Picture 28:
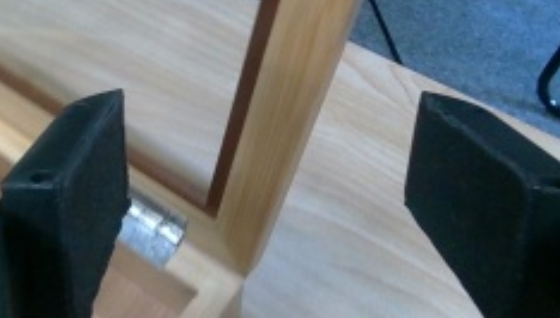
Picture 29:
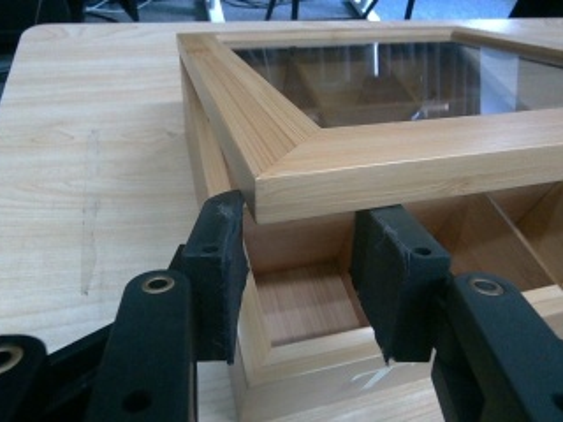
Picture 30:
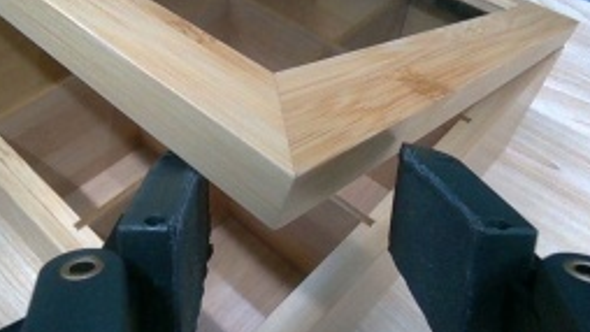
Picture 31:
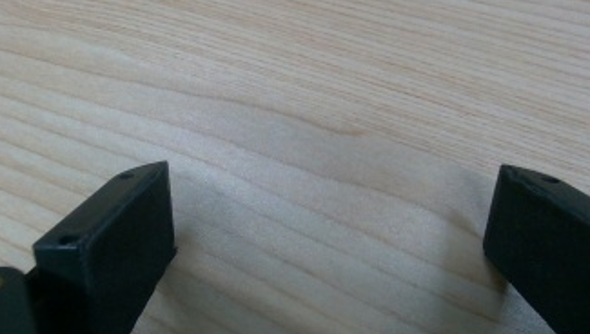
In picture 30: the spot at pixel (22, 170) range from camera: 0.18 m
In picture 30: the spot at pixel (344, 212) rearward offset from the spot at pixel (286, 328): 0.03 m
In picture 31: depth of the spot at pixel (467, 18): 0.14 m
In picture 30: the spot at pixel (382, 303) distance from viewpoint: 0.24 m
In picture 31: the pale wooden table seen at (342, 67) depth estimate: 0.13 m
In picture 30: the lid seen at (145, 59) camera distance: 0.09 m
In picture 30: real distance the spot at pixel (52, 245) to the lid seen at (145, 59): 0.11 m
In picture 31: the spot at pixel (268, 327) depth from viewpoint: 0.09 m
